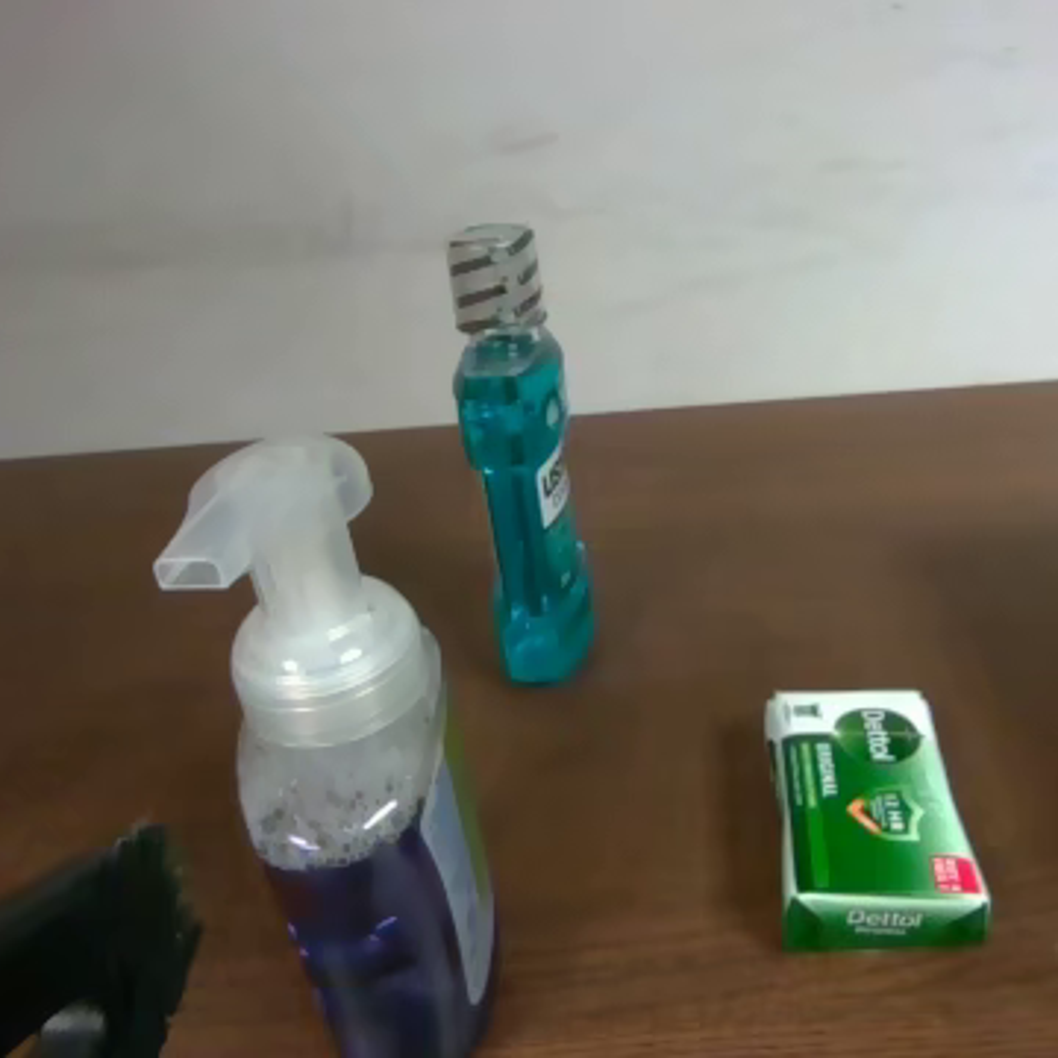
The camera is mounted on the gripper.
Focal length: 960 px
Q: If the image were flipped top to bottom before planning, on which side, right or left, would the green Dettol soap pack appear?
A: right
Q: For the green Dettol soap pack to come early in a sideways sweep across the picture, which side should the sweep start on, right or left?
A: right
